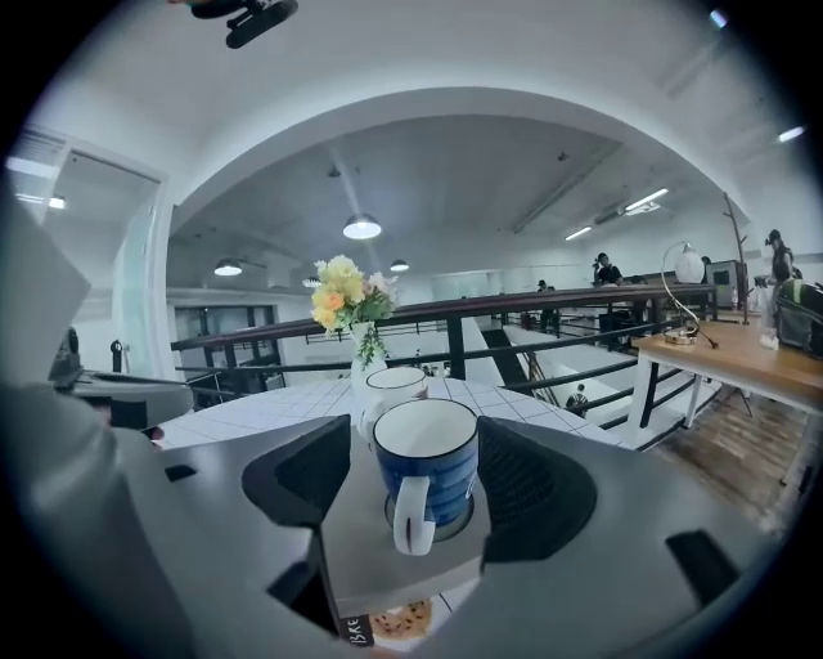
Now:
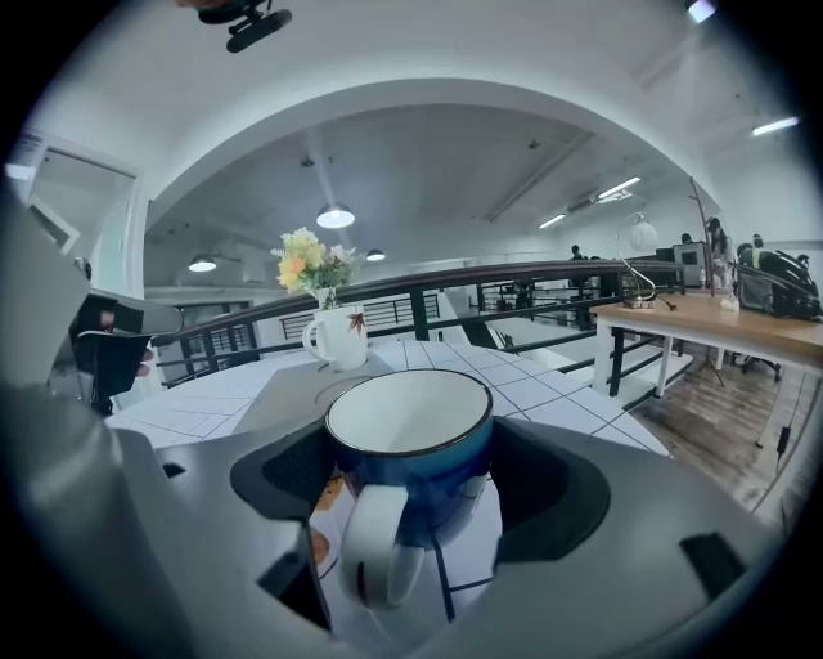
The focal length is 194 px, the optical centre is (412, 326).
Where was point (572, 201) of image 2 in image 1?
[599, 213]
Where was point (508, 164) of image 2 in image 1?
[535, 175]
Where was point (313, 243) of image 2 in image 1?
[352, 275]
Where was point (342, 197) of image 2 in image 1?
[369, 208]
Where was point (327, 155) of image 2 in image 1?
[353, 165]
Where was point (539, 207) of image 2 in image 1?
[565, 219]
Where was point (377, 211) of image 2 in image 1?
[402, 223]
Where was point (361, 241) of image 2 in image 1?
[387, 252]
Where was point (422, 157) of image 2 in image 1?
[448, 169]
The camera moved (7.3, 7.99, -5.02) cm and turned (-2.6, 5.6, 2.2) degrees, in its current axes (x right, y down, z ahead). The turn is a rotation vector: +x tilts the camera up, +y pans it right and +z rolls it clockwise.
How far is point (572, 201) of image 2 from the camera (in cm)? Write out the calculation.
In image 1: (599, 213)
Lens distortion: too large to triangulate
Estimated depth: about 361.4 cm
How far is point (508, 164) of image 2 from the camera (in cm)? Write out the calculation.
In image 1: (535, 175)
Lens distortion: too large to triangulate
Estimated depth: about 273.7 cm
